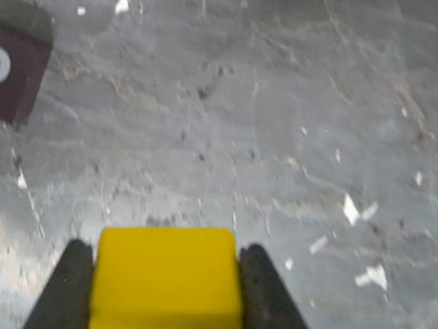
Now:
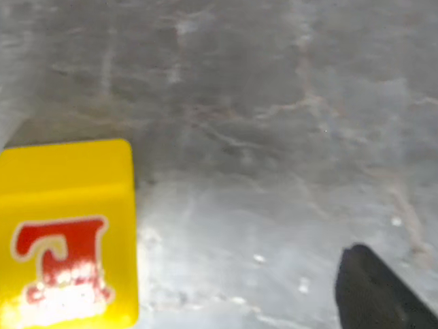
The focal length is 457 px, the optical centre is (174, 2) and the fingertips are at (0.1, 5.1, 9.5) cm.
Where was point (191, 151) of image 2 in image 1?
[255, 51]
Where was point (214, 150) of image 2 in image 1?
[270, 51]
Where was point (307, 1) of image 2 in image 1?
out of view
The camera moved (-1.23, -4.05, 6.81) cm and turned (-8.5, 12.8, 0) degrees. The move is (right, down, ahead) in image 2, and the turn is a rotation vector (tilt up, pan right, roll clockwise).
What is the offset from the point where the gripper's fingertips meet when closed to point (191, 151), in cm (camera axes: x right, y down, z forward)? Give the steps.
Same point in image 1: (255, 51)
Lens distortion: small
With the camera's turn undone = (255, 51) rotated by (8.5, -12.8, 0) degrees = (152, -17)
Shift in y = -17 - 151 = -168 px
Pixels from centre = -17 - 2 = -19 px
Depth = (focal length · move down - pixels from centre · move ahead) / shift = (457 · (-4.05) - (-19) · 6.81) / (-168) = (-1850.85 - (-129.39)) / (-168) = -1721.46 / (-168) = 10.2 cm
Right of the camera ≈ 0.4 cm
Down from the camera ≈ 3.1 cm
From the fingertips = (right, down, depth) - fingertips = (0.4, 3.1, 10.2) - (0.1, 5.1, 9.5) = (0.3, -2.0, 0.7) cm
Would closing now pinch that exact spot? maybe
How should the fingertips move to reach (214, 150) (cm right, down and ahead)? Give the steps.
Same point in image 1: (270, 51)
Lens distortion: small
With the camera's turn undone = (270, 51) rotated by (8.5, -12.8, 0) degrees = (166, -18)
Shift in y = -18 - 150 = -168 px
Pixels from centre = -18 - 2 = -20 px
Depth = (focal length · move down - pixels from centre · move ahead) / shift = (457 · (-4.05) - (-20) · 6.81) / (-168) = (-1850.85 - (-136.2)) / (-168) = -1714.65 / (-168) = 10.2 cm
Right of the camera ≈ 0.9 cm
Down from the camera ≈ 3.1 cm
From the fingertips = (right, down, depth) - fingertips = (0.9, 3.1, 10.2) - (0.1, 5.1, 9.5) = (0.8, -2.0, 0.7) cm
Would closing now pinch that exact spot? no
